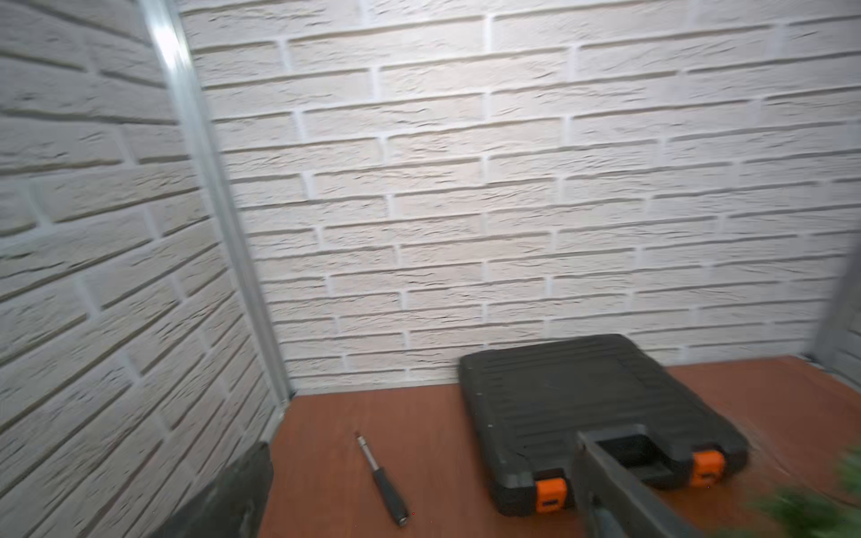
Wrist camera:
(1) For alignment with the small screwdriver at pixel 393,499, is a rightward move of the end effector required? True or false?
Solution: false
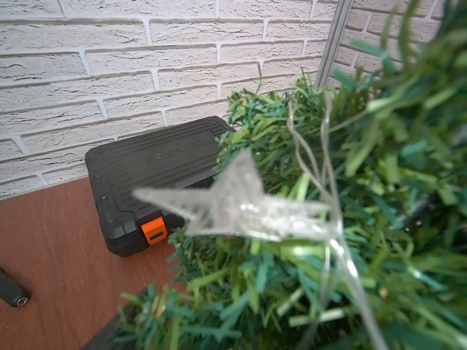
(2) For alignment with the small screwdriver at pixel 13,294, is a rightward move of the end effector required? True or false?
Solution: false
